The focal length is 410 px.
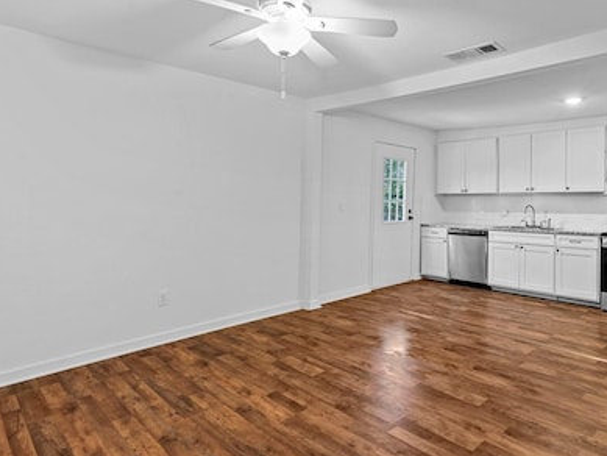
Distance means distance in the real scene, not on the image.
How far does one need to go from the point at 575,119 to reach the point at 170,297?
5338mm

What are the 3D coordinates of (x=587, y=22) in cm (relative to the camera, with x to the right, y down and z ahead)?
(182, -132, 229)

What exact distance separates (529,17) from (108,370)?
12.7 feet

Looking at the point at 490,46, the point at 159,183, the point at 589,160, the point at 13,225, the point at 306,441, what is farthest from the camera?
the point at 589,160

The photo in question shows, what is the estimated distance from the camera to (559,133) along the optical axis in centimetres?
508

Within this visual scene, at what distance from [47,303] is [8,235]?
57 cm

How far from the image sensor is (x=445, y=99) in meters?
4.37

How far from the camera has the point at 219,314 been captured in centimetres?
435

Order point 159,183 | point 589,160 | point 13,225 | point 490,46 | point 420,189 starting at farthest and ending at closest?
point 420,189 > point 589,160 > point 159,183 > point 13,225 > point 490,46

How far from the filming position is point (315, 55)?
2.59 m

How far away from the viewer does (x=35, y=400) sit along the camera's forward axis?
303 centimetres

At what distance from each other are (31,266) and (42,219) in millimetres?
344

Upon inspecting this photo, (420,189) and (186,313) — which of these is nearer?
(186,313)

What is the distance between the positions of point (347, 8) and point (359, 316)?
3150mm

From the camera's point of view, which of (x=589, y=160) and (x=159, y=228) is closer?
(x=159, y=228)

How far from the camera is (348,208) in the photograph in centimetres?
542

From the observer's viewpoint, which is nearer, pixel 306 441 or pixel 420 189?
pixel 306 441

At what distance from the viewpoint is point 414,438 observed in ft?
7.28

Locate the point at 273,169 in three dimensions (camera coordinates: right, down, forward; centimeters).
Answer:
(-29, -67, 467)

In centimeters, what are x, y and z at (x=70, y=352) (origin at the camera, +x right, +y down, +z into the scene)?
(-173, 93, 356)

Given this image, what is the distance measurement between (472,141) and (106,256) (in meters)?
5.14

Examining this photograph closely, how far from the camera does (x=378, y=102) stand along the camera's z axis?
13.9 feet

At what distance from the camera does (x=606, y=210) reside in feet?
16.2
